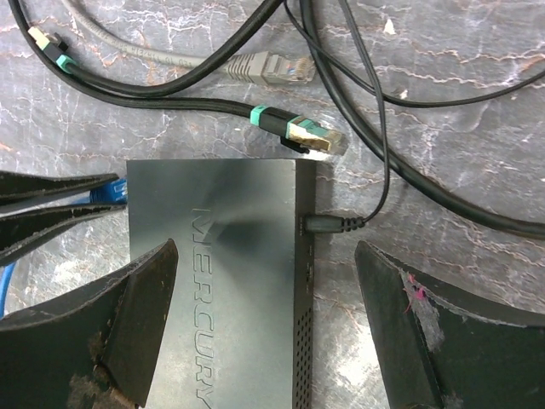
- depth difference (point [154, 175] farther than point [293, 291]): 2.9 centimeters.
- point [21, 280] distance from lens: 28.3 centimeters.
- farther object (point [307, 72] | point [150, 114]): Point [150, 114].
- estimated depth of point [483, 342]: 6.2 centimeters.
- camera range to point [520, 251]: 12.7 centimeters.
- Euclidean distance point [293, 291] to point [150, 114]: 13.8 centimeters.
